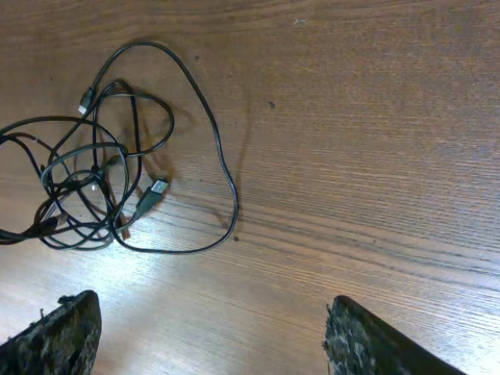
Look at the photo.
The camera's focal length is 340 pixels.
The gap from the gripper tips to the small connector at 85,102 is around 299 millimeters.
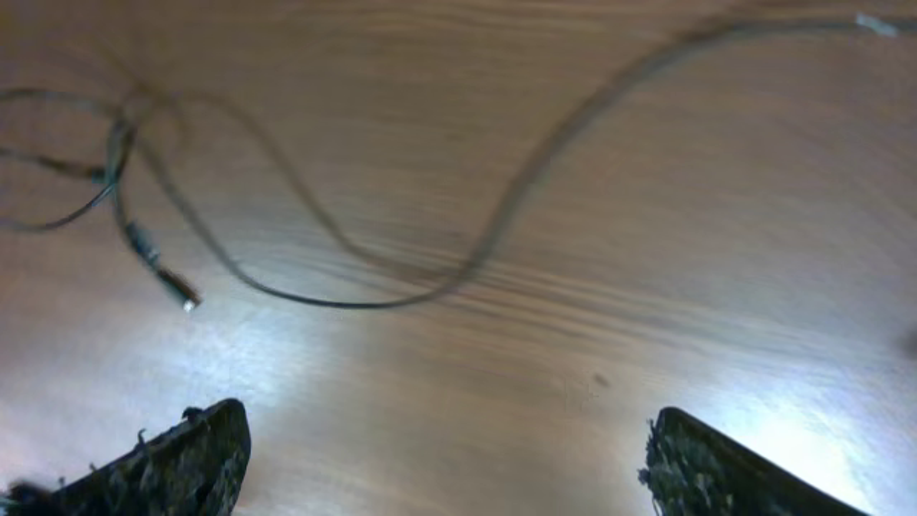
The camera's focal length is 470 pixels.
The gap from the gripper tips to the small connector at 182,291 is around 355 millimeters.
